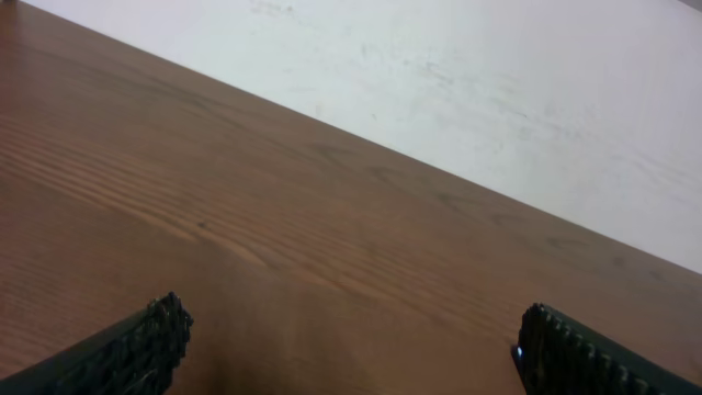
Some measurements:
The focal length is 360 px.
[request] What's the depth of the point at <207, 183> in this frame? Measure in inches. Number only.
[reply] 14.4
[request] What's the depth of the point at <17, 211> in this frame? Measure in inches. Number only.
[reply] 10.3
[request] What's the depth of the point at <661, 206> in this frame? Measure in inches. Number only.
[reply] 24.8
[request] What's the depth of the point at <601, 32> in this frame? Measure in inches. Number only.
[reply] 19.9
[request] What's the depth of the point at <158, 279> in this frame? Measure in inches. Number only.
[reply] 10.3
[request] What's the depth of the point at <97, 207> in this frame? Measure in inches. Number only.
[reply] 11.4
